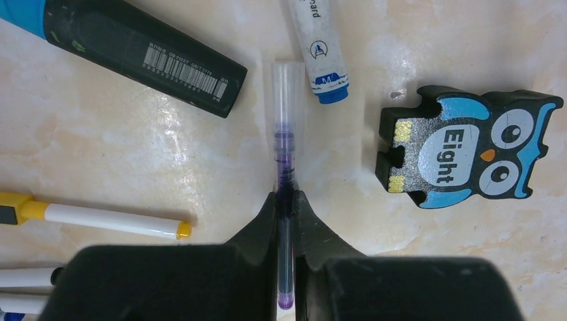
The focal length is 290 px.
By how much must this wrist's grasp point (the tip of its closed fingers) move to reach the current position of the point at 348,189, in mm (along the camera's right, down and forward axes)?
(32, -4, 2)

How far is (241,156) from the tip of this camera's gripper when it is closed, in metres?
0.032

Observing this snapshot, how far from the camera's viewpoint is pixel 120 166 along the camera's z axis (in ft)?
0.473

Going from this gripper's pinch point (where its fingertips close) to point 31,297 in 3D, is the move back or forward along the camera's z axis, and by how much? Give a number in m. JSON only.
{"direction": "forward", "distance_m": 0.019}

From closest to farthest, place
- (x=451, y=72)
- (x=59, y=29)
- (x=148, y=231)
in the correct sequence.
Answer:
(x=59, y=29) < (x=451, y=72) < (x=148, y=231)

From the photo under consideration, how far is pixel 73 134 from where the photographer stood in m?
0.137

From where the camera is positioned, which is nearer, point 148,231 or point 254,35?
point 254,35

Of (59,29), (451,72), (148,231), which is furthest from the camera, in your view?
(148,231)

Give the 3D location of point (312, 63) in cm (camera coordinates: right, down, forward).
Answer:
(1.0, -3.8, 11.3)

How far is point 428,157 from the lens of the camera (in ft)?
0.410

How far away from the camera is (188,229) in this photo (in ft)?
0.502

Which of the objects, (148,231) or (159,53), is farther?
(148,231)

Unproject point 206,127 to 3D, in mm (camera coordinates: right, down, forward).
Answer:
(-39, -16, 137)

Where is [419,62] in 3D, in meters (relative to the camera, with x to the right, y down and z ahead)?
(0.058, -0.043, 0.127)

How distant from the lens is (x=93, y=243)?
0.163 meters

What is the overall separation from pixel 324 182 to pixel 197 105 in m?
0.072

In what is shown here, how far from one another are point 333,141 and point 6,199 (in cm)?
16.5

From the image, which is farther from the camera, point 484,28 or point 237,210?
point 237,210

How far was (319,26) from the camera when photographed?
0.108 m

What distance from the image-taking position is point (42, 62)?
0.408 ft

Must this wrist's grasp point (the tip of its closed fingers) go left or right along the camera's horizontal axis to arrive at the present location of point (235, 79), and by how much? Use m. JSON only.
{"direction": "left", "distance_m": 0.022}

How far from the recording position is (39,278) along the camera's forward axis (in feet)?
0.531

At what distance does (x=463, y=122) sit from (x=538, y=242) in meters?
0.109

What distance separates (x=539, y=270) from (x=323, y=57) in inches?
7.39

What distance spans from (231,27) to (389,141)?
8.3 centimetres

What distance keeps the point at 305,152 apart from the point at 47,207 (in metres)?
0.134

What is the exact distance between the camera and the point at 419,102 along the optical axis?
5.26 inches
